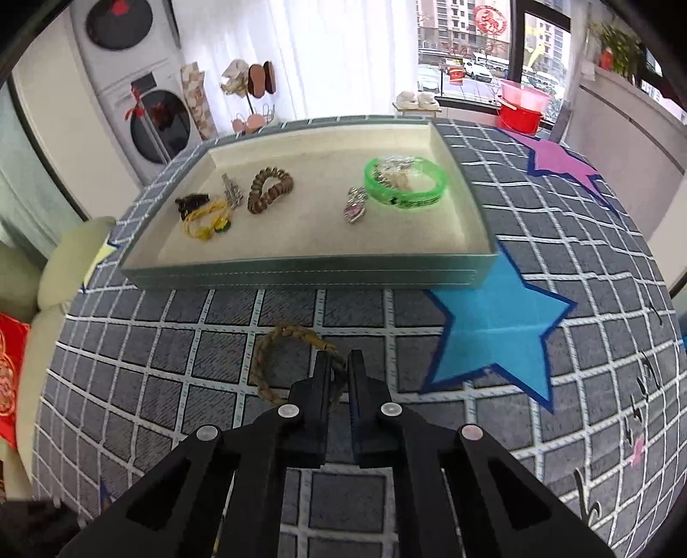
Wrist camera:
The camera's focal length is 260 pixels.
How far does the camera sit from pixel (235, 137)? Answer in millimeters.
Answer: 369
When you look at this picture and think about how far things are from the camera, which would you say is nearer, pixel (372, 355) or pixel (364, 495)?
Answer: pixel (364, 495)
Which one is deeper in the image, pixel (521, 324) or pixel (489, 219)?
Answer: pixel (489, 219)
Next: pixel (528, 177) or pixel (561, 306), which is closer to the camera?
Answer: pixel (561, 306)
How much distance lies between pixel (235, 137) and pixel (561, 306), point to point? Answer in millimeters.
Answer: 490
